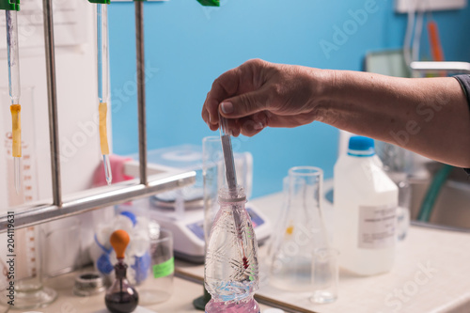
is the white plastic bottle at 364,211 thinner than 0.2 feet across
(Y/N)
N.
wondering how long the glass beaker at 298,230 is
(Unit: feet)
0.6 feet.
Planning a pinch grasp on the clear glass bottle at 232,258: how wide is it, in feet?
0.2 feet.
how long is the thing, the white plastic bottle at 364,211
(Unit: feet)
0.7 feet.
